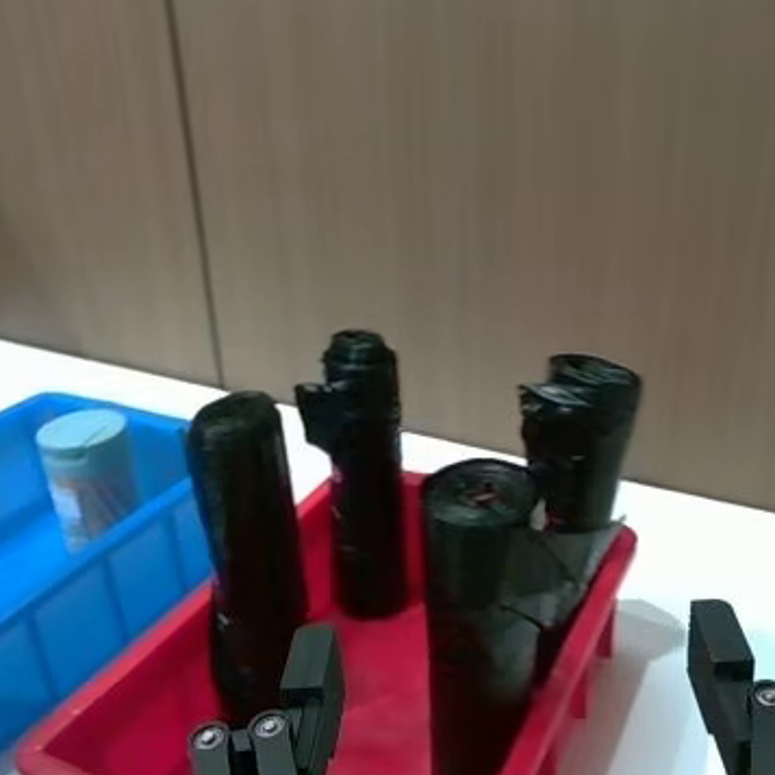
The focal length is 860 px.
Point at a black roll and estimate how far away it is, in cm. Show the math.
Location: (235, 454)
Opposite edges: (214, 561), (298, 552)
Size in pixels = √((298 - 214)² + (561 - 552)²) = 84 px
Actual size ≈ 3.5 cm
Distance from the camera = focal length · actual size / size in pixels = 860 · 3.5 / 84 = 35.8 cm
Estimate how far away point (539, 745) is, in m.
0.315
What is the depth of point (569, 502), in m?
0.399
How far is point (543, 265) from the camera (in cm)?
58.3
